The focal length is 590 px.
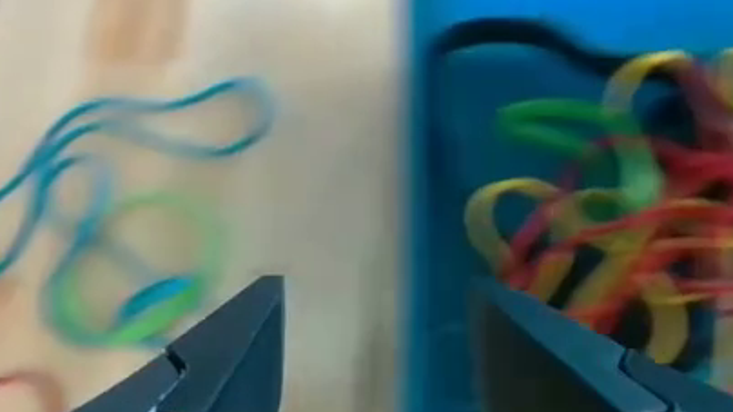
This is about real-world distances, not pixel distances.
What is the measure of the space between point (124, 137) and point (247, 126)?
0.050 metres

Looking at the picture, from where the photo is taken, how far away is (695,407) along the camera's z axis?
64mm

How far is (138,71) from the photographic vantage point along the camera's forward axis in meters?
0.239

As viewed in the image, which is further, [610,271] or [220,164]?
[220,164]

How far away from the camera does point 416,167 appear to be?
8.86 inches

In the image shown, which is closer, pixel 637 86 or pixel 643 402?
pixel 643 402

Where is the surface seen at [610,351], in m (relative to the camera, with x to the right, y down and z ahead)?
(0.031, 0.019, 0.077)

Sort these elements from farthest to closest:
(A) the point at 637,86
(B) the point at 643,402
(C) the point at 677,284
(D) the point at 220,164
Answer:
1. (D) the point at 220,164
2. (A) the point at 637,86
3. (C) the point at 677,284
4. (B) the point at 643,402

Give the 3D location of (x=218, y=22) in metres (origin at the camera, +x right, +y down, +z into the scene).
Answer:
(-0.062, -0.077, 0.244)

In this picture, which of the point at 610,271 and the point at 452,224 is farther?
the point at 452,224

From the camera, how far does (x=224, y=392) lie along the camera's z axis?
64 mm

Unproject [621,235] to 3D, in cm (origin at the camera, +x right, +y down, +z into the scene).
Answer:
(8.0, 0.9, 19.0)

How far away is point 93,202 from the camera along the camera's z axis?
0.736 feet

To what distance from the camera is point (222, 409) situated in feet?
0.206

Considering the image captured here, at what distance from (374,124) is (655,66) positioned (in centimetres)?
10.0

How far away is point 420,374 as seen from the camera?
0.205 meters

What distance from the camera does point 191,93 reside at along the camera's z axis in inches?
9.28

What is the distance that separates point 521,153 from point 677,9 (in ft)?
0.255

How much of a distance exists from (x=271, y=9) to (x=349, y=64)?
4.2 centimetres

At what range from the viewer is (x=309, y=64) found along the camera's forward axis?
0.239m

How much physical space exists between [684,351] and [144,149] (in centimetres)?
20.1

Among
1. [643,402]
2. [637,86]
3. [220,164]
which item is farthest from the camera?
[220,164]

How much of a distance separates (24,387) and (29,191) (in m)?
0.075
